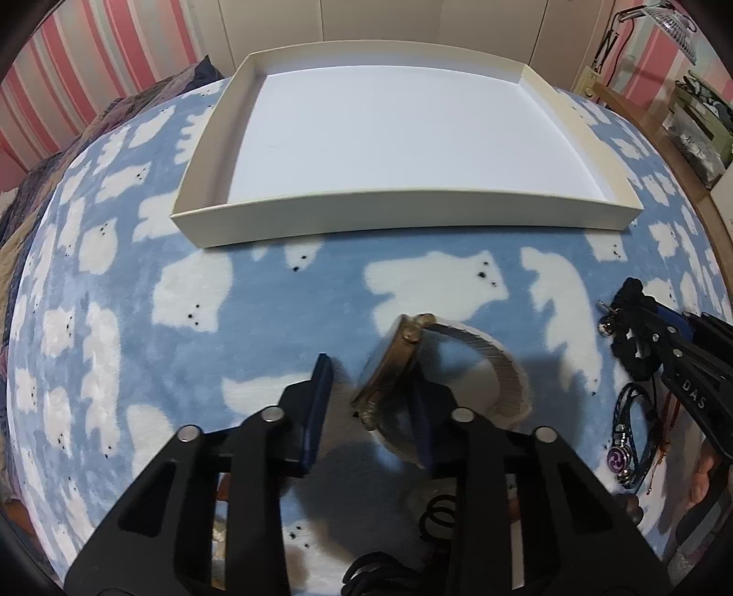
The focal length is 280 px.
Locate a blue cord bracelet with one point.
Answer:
(628,440)

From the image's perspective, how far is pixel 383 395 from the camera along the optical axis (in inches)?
3.77

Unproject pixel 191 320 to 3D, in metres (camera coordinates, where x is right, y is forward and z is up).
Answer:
(-0.095, 0.132, -0.015)

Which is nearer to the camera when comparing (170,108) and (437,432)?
(437,432)

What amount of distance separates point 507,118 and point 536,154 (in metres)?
0.05

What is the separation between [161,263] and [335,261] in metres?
0.11

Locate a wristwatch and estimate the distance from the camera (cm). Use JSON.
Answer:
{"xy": [390, 367], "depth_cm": 9.5}

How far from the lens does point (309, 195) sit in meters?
0.12

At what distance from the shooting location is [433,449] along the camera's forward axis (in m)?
0.07

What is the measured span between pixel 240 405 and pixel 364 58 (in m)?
0.33

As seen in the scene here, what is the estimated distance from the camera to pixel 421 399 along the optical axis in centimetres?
8.7

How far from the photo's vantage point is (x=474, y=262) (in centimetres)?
14.9

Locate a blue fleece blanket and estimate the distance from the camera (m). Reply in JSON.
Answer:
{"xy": [284, 321], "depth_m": 0.134}

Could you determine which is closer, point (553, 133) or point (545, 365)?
point (545, 365)

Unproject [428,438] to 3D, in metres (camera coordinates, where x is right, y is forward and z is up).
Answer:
(0.018, 0.071, -0.041)

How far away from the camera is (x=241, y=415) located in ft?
0.38

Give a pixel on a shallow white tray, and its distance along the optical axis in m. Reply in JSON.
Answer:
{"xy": [248, 225], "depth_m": 0.133}

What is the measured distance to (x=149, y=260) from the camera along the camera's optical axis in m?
0.14

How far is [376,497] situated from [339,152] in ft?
0.67

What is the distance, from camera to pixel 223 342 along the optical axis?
129 mm
